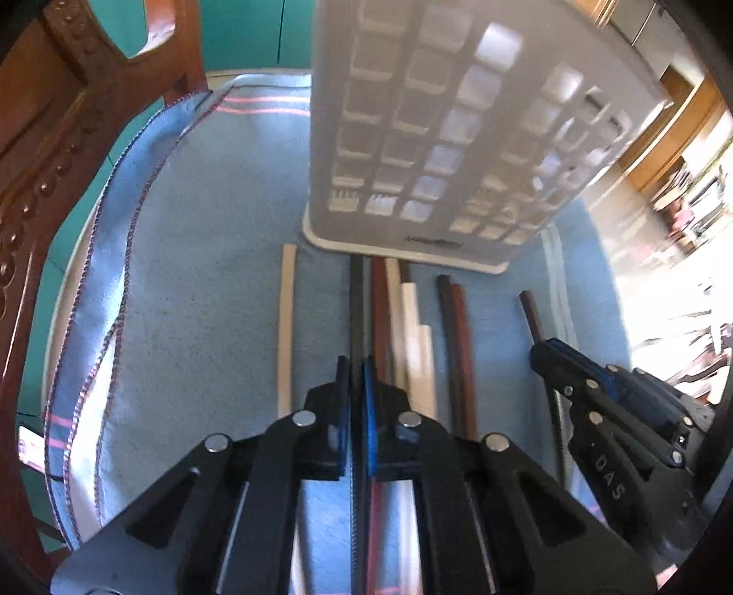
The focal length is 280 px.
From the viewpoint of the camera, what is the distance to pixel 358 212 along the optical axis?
0.136 meters

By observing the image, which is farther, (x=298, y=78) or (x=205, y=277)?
(x=298, y=78)

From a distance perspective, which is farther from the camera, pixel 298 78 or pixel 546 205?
pixel 298 78

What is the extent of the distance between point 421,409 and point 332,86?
14.2 cm

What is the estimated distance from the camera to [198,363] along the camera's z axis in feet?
0.388

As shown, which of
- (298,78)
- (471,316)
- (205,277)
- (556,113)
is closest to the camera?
(556,113)

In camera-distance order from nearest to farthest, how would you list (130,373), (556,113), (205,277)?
(556,113)
(130,373)
(205,277)

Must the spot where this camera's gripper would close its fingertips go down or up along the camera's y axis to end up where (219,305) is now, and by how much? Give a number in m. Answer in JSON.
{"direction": "up", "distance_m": 0.030}

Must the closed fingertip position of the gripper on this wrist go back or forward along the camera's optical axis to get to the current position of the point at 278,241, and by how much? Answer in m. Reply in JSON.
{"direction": "forward", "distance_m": 0.024}

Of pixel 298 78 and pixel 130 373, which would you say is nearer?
pixel 130 373

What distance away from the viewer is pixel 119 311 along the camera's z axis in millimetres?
109

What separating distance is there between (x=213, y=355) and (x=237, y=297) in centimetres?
3.2

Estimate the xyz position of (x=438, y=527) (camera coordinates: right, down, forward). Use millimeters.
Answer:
(16, 45, 40)

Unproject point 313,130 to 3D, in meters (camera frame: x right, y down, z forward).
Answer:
(-0.016, -0.064, 0.096)

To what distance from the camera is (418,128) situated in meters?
0.088

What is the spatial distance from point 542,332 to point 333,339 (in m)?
0.134

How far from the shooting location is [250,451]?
0.219ft

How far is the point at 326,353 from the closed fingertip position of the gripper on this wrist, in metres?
0.016

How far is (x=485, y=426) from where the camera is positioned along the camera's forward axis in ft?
0.435

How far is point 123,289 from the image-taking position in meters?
0.114

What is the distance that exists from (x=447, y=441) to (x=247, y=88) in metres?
0.286

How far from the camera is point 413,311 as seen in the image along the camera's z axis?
5.77 inches

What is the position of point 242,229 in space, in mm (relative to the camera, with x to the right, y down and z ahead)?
(-64, -38, 150)

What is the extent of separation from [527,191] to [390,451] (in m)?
0.123

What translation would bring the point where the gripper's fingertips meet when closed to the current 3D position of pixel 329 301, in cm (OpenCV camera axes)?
(-1.3, -3.2, 1.8)

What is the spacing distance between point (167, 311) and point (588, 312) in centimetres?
29.3

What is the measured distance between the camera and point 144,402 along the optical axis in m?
0.101
